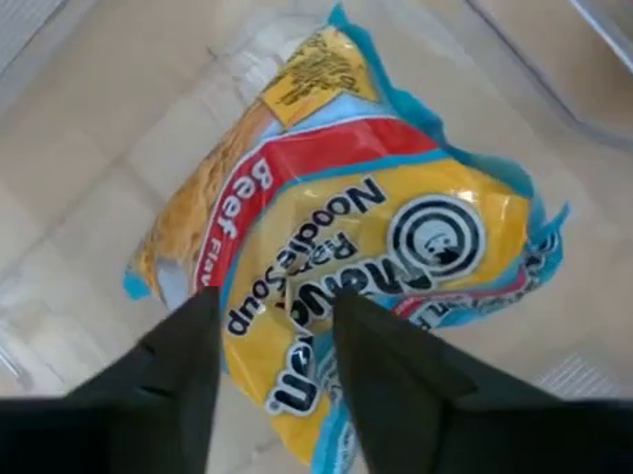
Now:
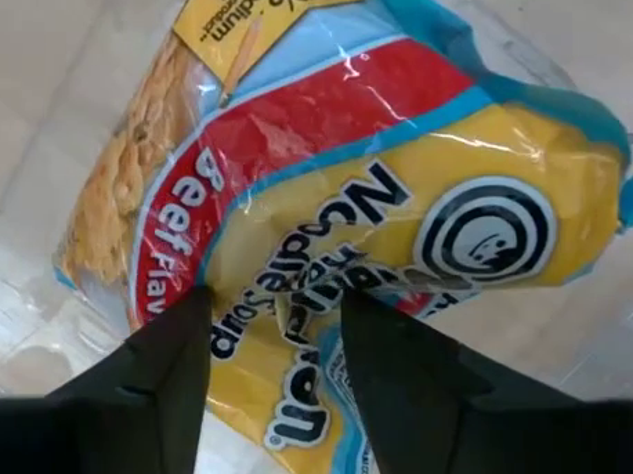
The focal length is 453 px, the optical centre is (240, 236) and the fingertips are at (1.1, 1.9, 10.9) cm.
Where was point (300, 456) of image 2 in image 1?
[293, 423]
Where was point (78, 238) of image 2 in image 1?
[161, 235]
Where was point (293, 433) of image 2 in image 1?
[290, 400]
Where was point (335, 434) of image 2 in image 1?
[323, 408]
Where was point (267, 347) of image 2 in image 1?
[275, 324]
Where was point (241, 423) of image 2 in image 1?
[248, 383]
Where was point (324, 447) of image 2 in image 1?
[313, 417]
